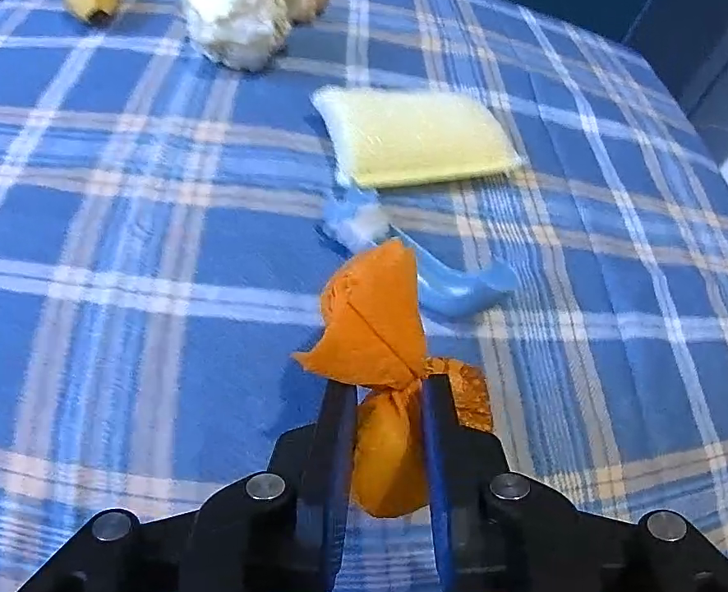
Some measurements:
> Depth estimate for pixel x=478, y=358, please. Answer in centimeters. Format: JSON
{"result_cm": 17.9}
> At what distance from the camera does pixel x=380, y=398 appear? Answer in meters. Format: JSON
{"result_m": 0.120}
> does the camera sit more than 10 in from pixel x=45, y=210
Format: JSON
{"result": false}
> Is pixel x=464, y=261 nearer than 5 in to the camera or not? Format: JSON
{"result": false}
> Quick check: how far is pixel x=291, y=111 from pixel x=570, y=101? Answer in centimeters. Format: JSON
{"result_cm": 19.2}
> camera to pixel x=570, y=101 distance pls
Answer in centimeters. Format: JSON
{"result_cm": 30.1}
